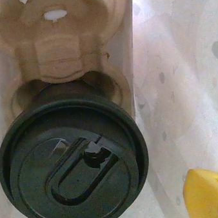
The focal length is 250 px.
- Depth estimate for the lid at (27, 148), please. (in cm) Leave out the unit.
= 12.5
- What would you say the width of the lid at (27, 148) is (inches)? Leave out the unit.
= 3.0
